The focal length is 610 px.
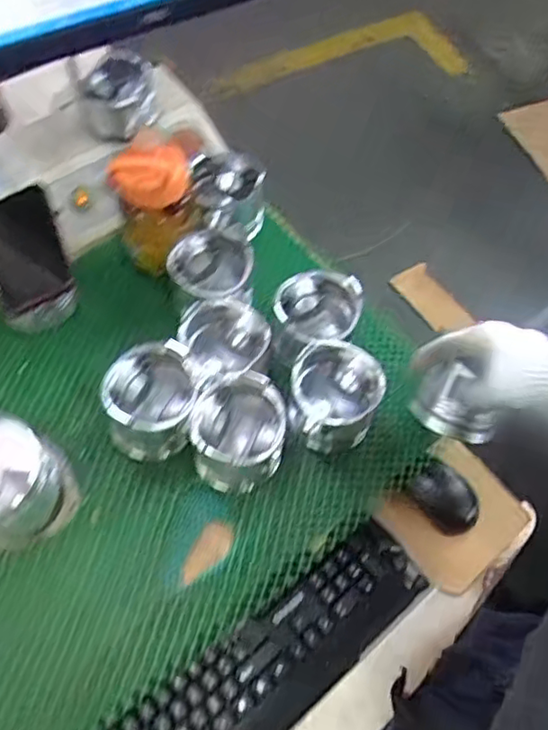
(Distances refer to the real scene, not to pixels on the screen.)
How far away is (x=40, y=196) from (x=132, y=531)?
15.30 inches

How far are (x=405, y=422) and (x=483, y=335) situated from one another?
0.555 feet

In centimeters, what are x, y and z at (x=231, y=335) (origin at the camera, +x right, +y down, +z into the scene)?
(-4.6, -3.2, 66.5)

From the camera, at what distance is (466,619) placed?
66.2 cm

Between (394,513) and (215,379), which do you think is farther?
(394,513)

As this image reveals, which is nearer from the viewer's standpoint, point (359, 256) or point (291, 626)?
point (291, 626)

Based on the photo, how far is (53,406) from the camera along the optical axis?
677 mm

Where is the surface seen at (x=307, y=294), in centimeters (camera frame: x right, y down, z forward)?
(3.7, -7.9, 68.1)

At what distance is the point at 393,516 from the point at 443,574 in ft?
0.296

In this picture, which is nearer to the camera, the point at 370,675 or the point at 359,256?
the point at 370,675

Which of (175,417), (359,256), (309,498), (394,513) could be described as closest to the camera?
(175,417)

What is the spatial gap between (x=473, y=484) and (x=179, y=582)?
1.165 feet

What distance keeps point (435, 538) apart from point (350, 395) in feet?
0.704

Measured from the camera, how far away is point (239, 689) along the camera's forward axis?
61.9 cm

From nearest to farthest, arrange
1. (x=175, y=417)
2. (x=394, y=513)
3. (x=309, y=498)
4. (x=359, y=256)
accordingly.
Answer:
(x=175, y=417)
(x=309, y=498)
(x=394, y=513)
(x=359, y=256)

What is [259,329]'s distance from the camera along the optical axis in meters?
0.654

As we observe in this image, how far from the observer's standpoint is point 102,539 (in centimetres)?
59.9

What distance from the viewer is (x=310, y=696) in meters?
0.636

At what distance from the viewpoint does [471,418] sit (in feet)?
1.936

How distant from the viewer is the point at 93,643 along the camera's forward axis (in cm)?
60.0

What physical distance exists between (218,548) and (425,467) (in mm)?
244

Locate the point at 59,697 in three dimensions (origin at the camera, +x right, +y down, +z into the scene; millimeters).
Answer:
(-204, 316, 588)

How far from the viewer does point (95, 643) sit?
601 millimetres
